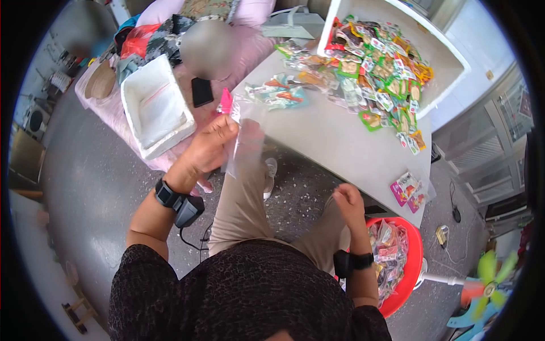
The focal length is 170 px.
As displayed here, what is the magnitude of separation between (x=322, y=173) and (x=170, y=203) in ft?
2.704

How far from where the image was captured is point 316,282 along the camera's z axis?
233 millimetres

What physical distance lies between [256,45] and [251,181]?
0.643 metres

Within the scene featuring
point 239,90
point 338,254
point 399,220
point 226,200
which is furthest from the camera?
point 399,220

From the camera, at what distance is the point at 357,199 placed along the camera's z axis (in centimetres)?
35.2

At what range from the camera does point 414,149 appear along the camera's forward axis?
0.493 meters

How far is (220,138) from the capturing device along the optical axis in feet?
0.754

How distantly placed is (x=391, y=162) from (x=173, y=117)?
0.721 m

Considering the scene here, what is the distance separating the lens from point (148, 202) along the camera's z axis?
24.2 centimetres

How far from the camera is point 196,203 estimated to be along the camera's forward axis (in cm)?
25.9

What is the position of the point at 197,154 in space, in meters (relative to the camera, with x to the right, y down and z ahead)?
(-0.111, -0.024, 0.234)

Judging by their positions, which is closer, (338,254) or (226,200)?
(338,254)

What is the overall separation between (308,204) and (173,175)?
755mm

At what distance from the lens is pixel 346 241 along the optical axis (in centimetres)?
43.1

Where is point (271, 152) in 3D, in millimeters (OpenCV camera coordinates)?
(-13, -96, 934)

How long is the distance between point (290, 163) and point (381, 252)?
0.709 meters

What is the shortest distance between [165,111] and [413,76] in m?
0.965

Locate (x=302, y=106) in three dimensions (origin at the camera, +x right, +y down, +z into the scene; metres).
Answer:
(0.087, -0.198, 0.501)

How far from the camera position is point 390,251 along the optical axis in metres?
0.710

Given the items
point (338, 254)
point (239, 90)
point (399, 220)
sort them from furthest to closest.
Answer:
point (399, 220)
point (239, 90)
point (338, 254)

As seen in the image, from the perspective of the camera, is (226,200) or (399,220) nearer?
(226,200)

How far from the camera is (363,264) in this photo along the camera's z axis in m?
0.314
